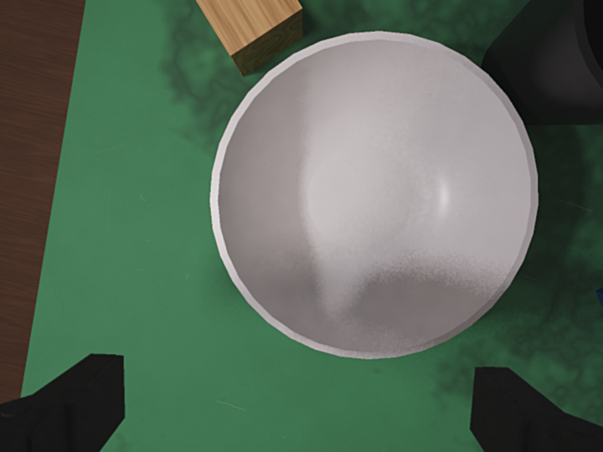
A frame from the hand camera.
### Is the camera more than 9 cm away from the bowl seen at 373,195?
Yes

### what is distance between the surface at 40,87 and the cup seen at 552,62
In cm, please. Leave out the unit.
99.6

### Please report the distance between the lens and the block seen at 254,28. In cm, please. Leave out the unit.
16.4

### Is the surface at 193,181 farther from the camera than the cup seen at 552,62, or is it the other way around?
surface at 193,181

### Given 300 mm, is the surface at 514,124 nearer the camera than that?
Yes

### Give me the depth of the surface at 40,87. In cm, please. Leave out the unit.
85.4

